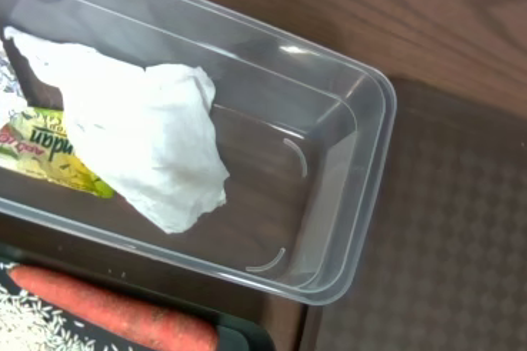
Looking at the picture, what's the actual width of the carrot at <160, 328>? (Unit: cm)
2.2
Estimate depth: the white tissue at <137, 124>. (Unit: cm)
29.1
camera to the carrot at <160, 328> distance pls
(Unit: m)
0.284
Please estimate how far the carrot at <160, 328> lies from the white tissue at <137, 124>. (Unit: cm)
12.8
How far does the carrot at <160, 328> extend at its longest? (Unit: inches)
5.2
